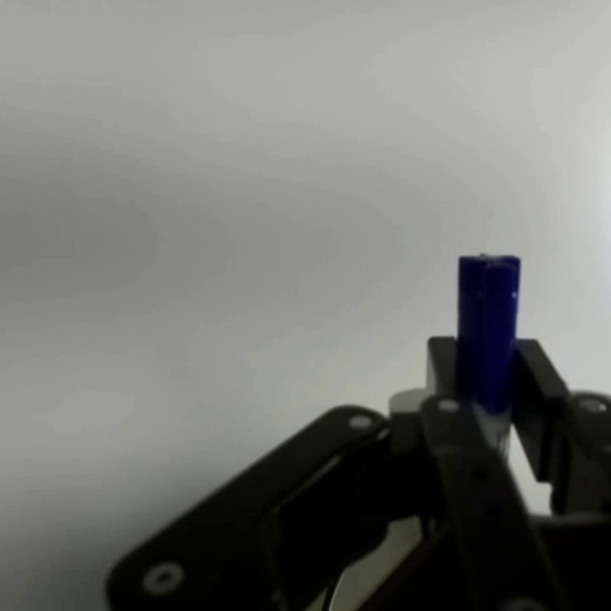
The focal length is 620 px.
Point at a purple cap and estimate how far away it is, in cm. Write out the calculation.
Position in the image: (488, 327)
Opposite edges: (486, 411), (489, 256)
Apparent span = sqrt((489 - 486)^2 + (411 - 256)^2) = 155 px
Real span: about 3.7 cm
Depth = focal length * real span / apparent span = 620 * 3.7 / 155 = 14.8 cm
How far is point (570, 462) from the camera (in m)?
0.118
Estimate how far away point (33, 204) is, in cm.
26.0
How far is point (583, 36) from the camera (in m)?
0.393
